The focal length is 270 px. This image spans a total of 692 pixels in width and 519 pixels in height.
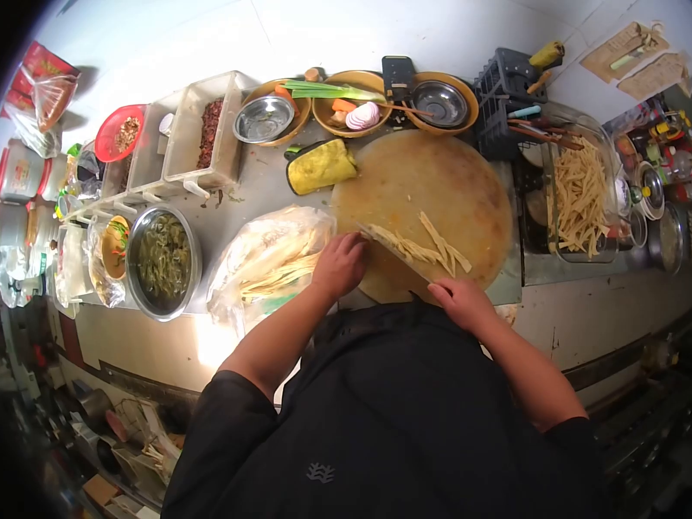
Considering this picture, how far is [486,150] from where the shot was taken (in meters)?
0.555

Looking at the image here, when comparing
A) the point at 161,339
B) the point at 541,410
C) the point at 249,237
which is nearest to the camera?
the point at 541,410

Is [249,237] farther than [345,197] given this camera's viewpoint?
No

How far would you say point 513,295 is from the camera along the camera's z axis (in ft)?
1.842

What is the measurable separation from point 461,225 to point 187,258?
659mm

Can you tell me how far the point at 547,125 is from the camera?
0.337 meters

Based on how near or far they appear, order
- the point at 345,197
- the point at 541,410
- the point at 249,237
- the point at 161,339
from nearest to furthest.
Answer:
the point at 541,410 < the point at 249,237 < the point at 345,197 < the point at 161,339

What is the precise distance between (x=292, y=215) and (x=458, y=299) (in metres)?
0.340

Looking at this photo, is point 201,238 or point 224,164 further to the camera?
point 201,238

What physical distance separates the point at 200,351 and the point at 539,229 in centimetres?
175.9

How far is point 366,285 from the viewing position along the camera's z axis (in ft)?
1.879

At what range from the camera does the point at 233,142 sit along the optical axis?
22.09 inches

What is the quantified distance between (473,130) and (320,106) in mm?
397

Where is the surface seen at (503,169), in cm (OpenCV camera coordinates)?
(40.4, -23.6, 57.4)

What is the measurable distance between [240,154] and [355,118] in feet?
1.029

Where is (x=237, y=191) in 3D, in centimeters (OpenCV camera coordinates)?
(-28.0, -17.0, 62.6)

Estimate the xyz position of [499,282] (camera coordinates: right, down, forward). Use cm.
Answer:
(36.7, 5.5, 56.1)

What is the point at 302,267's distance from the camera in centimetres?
58.6

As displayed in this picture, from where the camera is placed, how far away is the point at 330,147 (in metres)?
0.578

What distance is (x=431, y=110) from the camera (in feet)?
1.917

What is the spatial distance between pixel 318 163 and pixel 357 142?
0.377ft

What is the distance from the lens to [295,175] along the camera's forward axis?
22.85 inches
